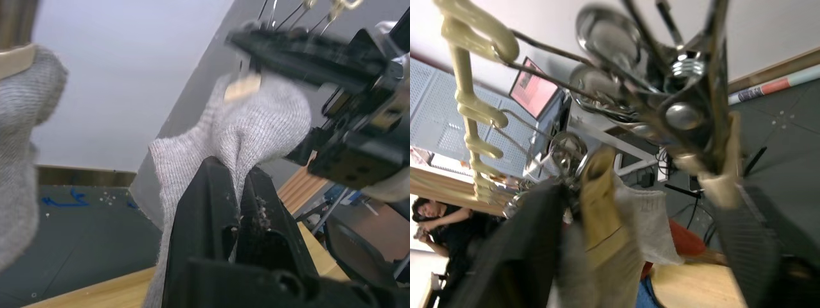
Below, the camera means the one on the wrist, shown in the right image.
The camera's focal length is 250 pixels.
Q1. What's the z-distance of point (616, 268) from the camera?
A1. 4 inches.

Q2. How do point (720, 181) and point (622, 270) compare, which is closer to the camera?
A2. The nearer one is point (720, 181).

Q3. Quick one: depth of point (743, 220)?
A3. 3 inches or so.

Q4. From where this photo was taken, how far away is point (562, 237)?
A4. Close to 4 inches.

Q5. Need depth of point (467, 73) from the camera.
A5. That's 4 inches.

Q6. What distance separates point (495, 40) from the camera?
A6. 4 inches.

